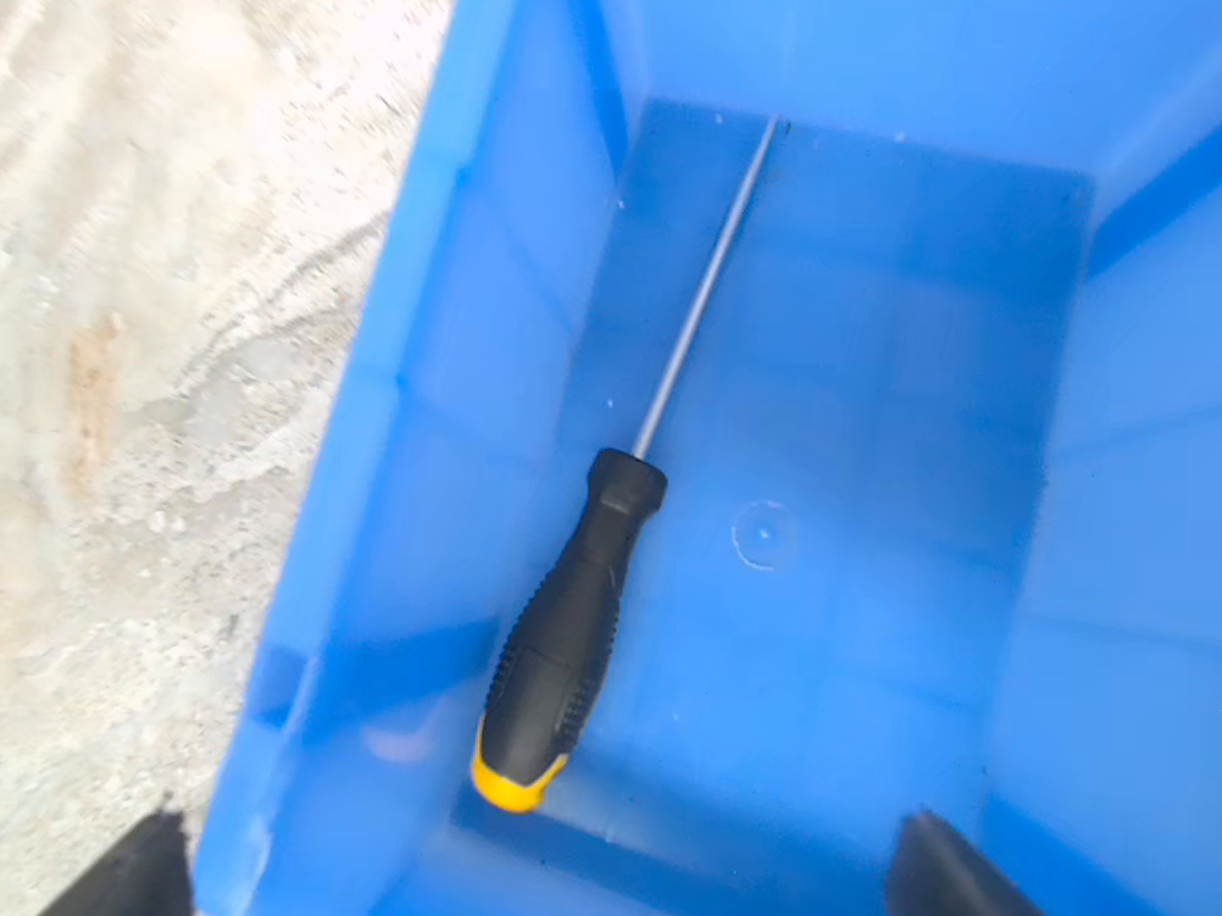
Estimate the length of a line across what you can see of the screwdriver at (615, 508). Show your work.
Physical size ≈ 18.8 cm
Edges: (498, 807), (767, 123)
Apparent size = √((767 - 498)² + (807 - 123)²) = 735 px
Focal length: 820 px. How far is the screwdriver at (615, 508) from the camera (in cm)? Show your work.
Distance from the camera = focal length · physical size / apparent size = 820 · 18.8 / 735 = 21.0 cm
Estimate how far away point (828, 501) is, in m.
0.22
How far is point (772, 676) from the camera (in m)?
0.21
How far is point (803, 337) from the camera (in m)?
0.23
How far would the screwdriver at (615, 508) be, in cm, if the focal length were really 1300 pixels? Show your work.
Distance from the camera = focal length · physical size / apparent size = 1300 · 18.8 / 735 = 33.3 cm
